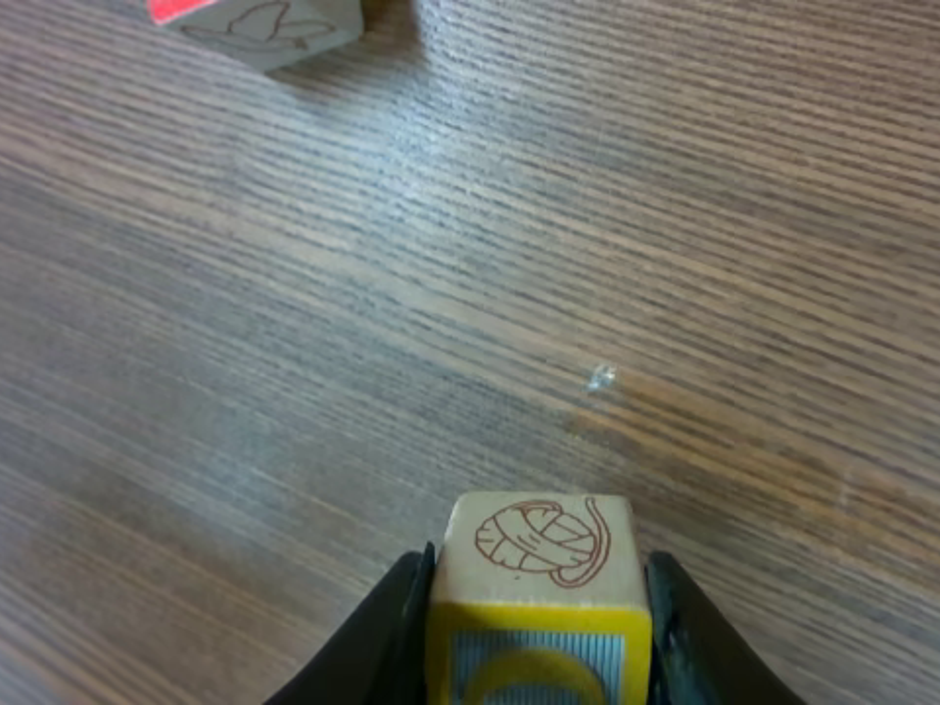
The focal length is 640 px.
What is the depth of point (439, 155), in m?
0.141
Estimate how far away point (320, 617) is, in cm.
16.4
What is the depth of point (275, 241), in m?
0.155
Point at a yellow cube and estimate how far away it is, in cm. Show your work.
Location: (539, 610)
Endpoints: (431, 598), (647, 598)
Span in pixels = 647 - 431 = 216 px
Physical span ~ 2.7 cm
Depth = focal length * physical span / span in pixels = 640 * 2.7 / 216 = 8.0 cm
